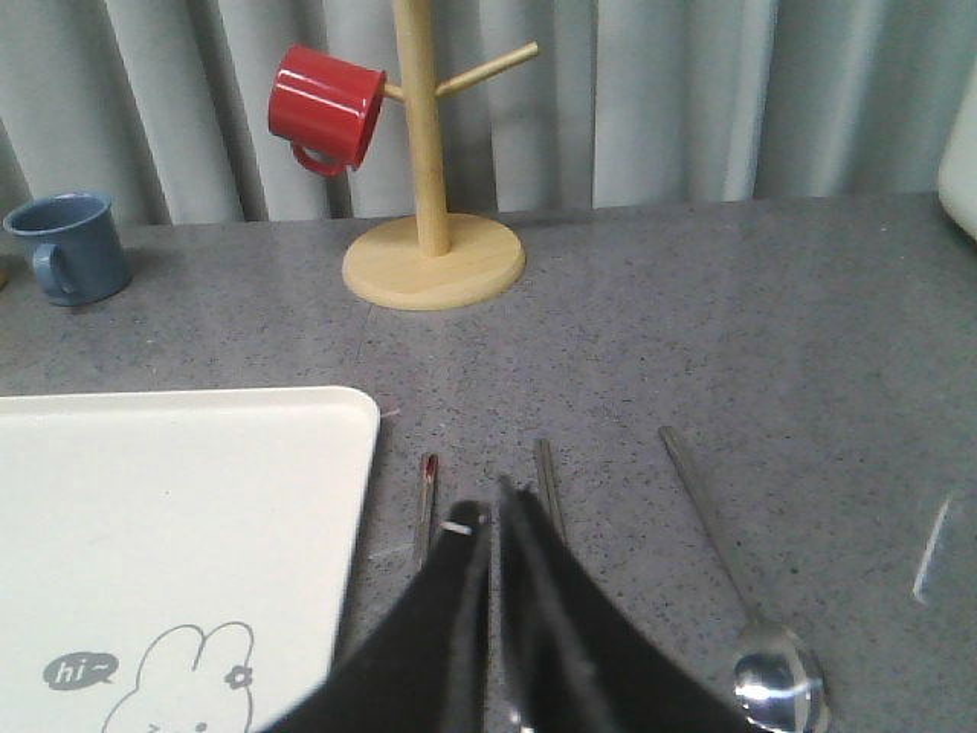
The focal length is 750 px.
1. I need the approach-axis distance from the fingertips to the metal spoon at <779, 678>. I need it in cm. No need to be exact.
15 centimetres
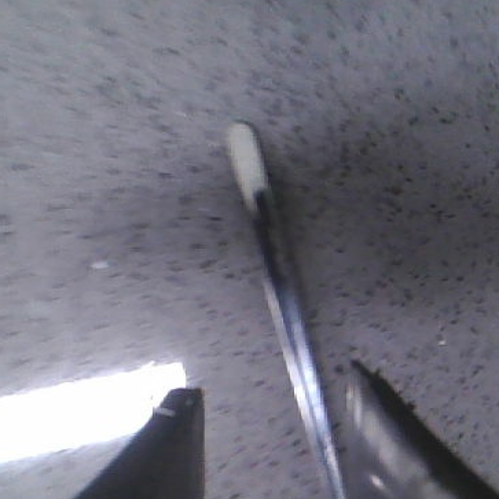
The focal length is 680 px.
2. I need the approach-axis distance from the fingertips to the metal spoon at <246, 149>. I need it in cm. No need to be exact.
12 centimetres
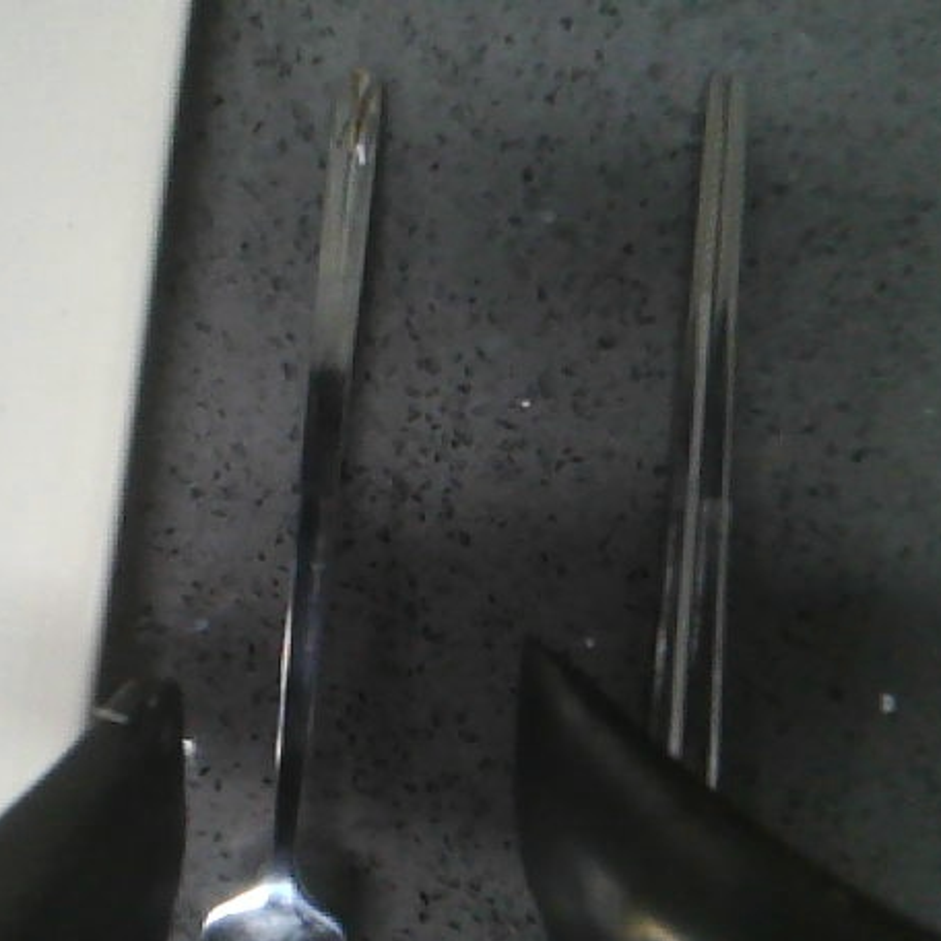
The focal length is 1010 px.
3. I need the approach-axis distance from the fingertips to the metal spoon at <267, 939>. I need it in cm. No need to be exact.
4 centimetres
